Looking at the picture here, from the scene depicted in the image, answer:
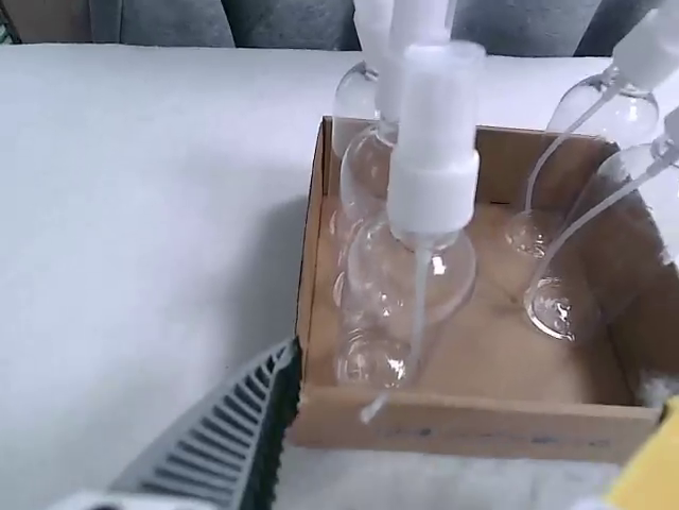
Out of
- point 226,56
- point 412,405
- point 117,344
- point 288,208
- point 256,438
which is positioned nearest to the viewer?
point 256,438

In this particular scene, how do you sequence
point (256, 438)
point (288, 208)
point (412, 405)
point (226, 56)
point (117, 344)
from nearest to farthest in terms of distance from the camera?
1. point (256, 438)
2. point (412, 405)
3. point (117, 344)
4. point (288, 208)
5. point (226, 56)

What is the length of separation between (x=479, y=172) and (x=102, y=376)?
0.222m

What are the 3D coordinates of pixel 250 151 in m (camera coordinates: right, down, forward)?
(-0.059, -0.069, 0.316)

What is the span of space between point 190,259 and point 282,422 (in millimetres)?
173

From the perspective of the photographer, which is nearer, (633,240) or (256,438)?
(256,438)

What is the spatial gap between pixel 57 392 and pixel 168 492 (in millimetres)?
165

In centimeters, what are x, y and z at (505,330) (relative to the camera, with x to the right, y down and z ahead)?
(8.3, 3.8, 24.2)

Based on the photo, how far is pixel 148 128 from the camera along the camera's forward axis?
12.70 inches

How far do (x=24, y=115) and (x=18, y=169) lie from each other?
0.179ft

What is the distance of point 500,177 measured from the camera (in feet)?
0.913

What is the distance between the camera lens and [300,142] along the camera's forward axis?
326mm

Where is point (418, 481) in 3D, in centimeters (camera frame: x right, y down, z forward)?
(3.2, 9.4, 19.9)

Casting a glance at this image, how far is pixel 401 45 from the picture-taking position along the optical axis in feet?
0.485

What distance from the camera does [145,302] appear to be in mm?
241

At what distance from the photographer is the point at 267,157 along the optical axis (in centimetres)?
31.4

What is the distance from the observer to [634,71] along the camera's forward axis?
0.587 ft

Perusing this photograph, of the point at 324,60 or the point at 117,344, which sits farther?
the point at 324,60

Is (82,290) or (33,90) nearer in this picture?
(82,290)

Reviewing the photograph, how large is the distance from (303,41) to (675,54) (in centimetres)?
30.2

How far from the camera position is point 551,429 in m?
0.171

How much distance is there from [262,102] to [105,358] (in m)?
0.211

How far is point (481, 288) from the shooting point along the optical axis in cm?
25.6
